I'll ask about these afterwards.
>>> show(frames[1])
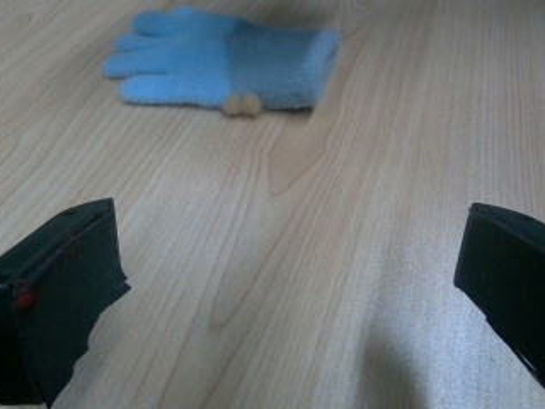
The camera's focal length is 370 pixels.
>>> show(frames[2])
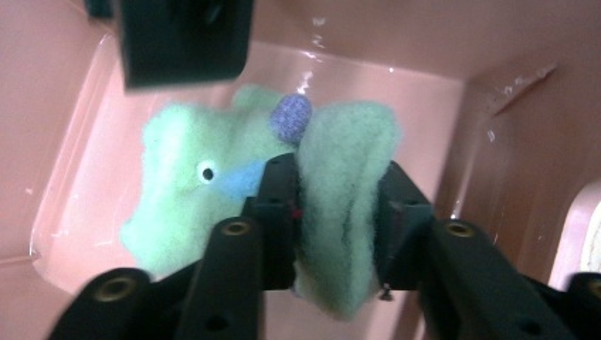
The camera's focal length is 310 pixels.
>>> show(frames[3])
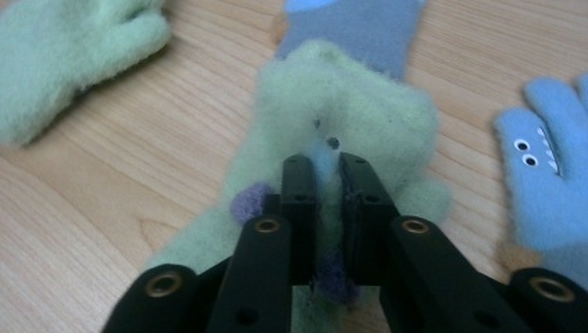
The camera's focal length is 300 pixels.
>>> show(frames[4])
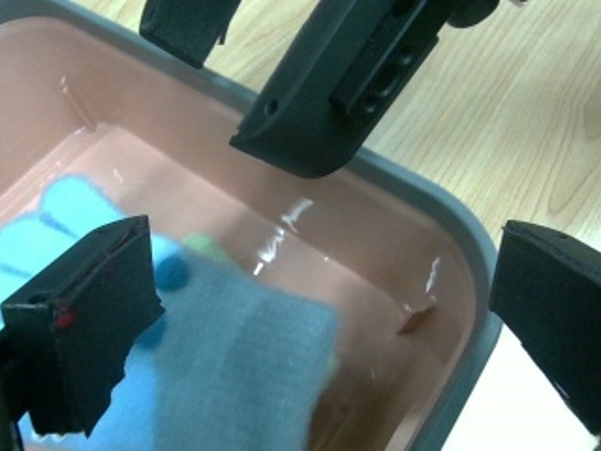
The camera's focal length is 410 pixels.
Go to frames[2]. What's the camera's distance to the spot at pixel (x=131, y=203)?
18.0 cm
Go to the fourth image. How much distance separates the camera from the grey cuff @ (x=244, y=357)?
12.1 cm
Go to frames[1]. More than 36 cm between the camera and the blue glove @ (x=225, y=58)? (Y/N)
N
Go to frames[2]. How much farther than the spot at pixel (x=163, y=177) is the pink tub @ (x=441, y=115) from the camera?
4.0 cm
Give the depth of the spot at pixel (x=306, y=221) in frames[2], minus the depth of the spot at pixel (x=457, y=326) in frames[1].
-3.8 cm
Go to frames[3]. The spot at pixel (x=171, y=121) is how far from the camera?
13.4 cm
